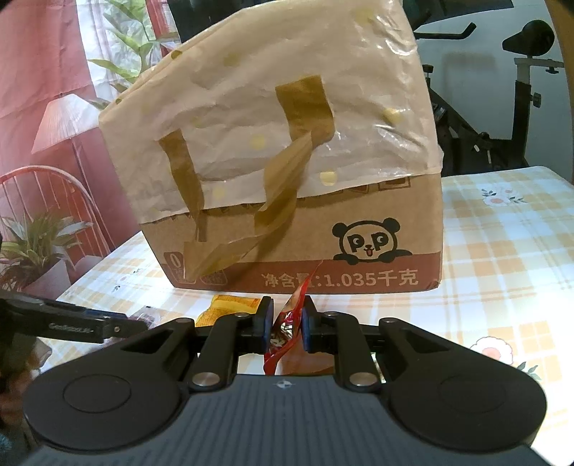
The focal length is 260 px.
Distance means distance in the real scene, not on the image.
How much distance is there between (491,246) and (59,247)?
2.501 feet

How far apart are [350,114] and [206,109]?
0.317ft

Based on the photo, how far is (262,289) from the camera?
0.24 meters

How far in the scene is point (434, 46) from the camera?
0.94m

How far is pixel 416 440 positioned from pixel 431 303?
15.7cm

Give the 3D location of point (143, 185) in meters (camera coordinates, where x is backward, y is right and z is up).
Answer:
(-0.231, -0.136, 0.050)

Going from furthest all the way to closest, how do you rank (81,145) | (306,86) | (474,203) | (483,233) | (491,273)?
(81,145) → (474,203) → (483,233) → (491,273) → (306,86)

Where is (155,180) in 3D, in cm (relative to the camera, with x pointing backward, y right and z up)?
(-22.0, -11.7, 5.1)

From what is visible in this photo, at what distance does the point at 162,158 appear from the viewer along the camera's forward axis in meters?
0.20

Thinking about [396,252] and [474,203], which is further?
[474,203]

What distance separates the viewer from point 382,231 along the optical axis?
16.9 centimetres

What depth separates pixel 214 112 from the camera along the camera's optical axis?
0.537 feet

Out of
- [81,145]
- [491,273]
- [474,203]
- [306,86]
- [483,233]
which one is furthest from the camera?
[81,145]

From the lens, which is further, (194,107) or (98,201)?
(98,201)

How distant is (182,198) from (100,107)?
0.60 metres

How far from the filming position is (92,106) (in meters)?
0.50

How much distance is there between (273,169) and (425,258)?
0.12 m

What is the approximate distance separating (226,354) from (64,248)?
64.4 centimetres

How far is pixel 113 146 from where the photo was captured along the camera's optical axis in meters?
0.22

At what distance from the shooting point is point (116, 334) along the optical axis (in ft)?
0.57

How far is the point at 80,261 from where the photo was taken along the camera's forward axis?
510 mm

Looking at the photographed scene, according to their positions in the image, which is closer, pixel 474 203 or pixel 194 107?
pixel 194 107

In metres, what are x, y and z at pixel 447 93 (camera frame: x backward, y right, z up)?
(-1.044, 0.845, 0.742)
